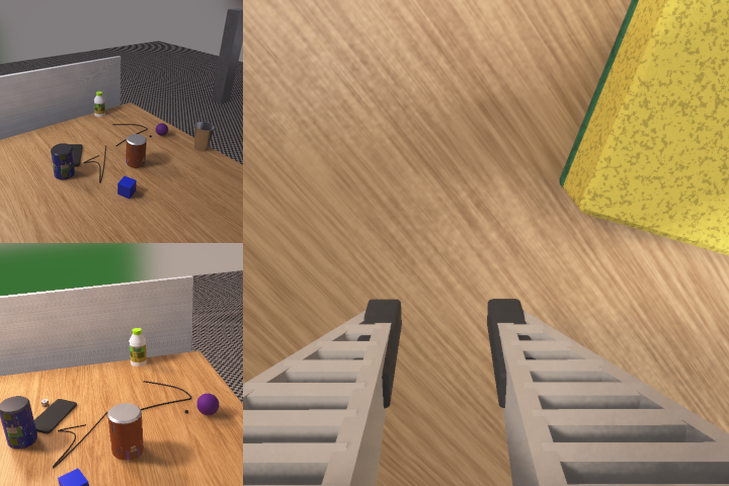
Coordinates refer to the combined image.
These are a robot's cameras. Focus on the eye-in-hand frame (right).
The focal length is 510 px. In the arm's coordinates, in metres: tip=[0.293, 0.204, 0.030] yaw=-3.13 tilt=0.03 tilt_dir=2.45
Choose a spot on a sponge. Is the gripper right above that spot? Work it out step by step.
Sponge: pixel (706, 111)
Where the gripper would land: (439, 192)
Gap right in the picture ≈ 0.079 m
Gap up in the picture ≈ 0.034 m
Picture right, in the arm's axes = (cos(yaw), sin(yaw)) = (cos(-3.13), sin(-3.13)) = (-1.000, -0.012)
Picture up, in the arm's axes = (-sin(yaw), cos(yaw)) = (0.012, -1.000)
Move = gap right * picture right + gap up * picture up = 0.079 * (-1.000, -0.012) + 0.034 * (0.012, -1.000) = (-0.079, -0.035) m
Target = tip + move = (0.293, 0.204) + (-0.079, -0.035) = (0.214, 0.169) m
Length of the move = sqrt((-0.079)^2 + (-0.035)^2) = 0.086 m
Lined up (within 0.02 m)? 0.086 >= 0.02, so no
